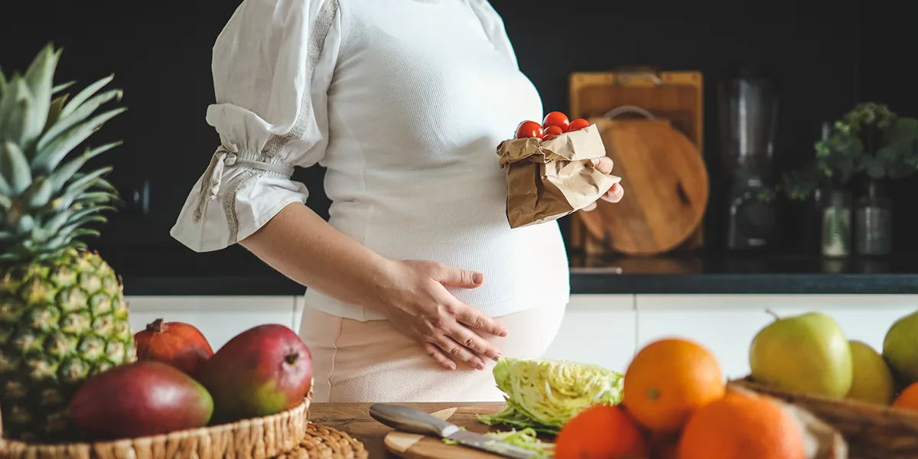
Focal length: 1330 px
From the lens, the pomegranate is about 1.18m away.
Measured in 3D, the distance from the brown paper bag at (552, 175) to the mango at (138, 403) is 0.68m.
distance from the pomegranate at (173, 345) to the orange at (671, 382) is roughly 0.44m
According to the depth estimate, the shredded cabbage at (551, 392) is 1.32m from the camera.
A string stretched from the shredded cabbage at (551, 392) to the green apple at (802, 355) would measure 0.32m.
